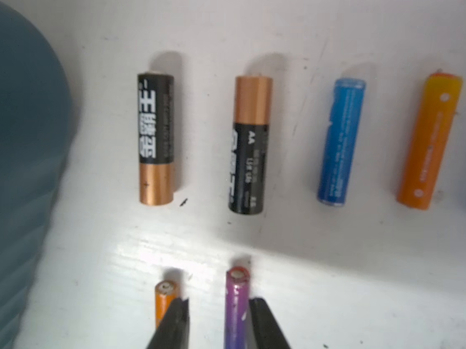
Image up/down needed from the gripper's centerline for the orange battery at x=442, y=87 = Up.
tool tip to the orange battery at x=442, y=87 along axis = 3 cm.
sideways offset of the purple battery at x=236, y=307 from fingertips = Right: 1 cm.
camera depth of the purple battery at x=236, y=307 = 12 cm.
